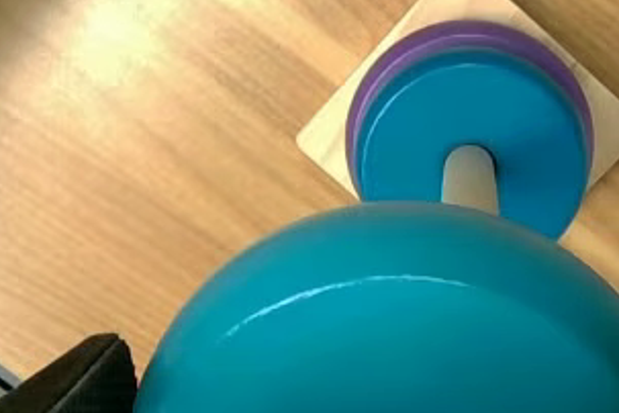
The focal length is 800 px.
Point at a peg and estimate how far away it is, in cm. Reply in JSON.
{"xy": [470, 178], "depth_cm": 20.3}
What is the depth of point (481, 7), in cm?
25.6
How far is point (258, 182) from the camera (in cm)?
29.2
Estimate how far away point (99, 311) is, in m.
0.31
